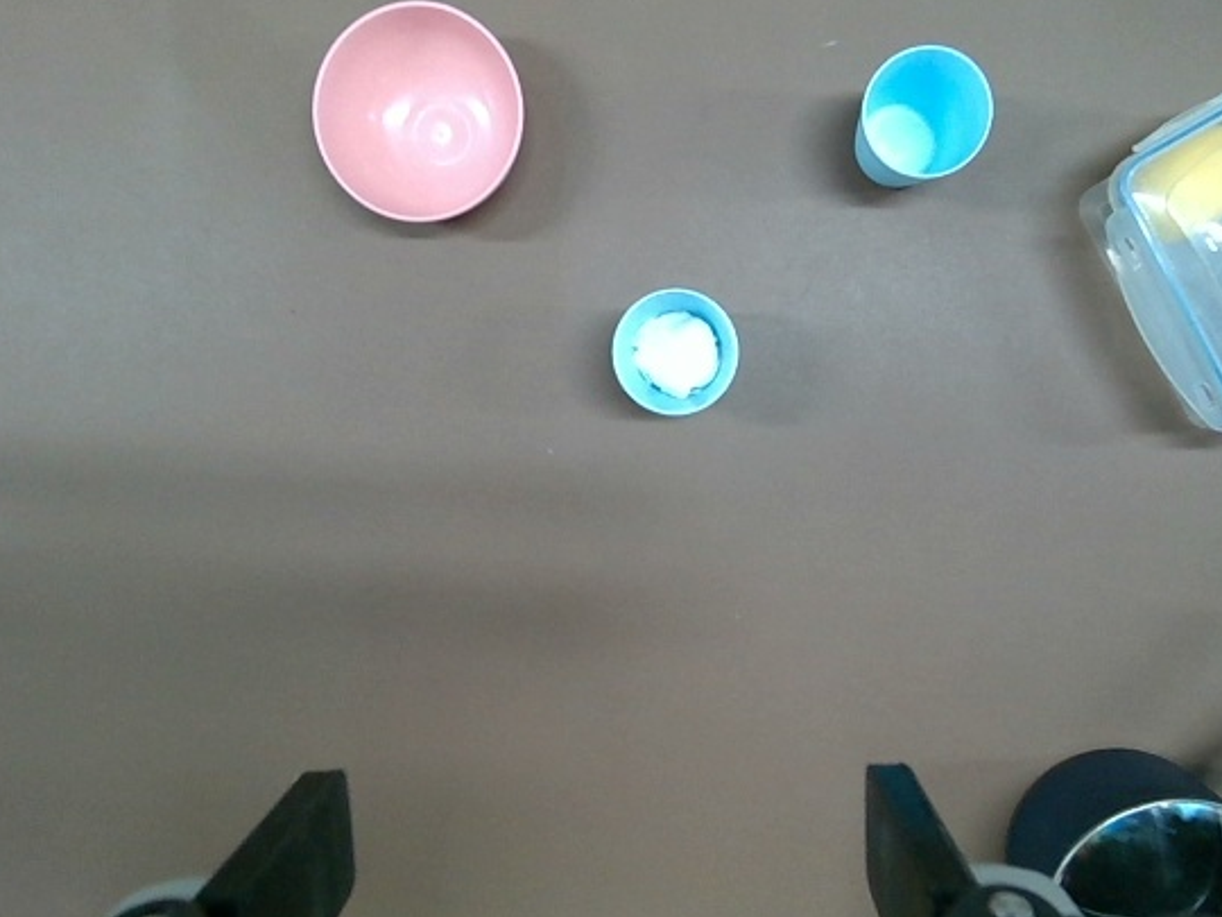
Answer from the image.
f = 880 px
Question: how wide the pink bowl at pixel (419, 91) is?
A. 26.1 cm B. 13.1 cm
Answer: B

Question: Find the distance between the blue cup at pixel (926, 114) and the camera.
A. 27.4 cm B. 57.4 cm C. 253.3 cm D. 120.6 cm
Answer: B

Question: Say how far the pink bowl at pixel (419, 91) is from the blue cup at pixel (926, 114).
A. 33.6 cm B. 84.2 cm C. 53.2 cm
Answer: A

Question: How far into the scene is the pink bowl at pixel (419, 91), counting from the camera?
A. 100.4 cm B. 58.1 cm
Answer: B

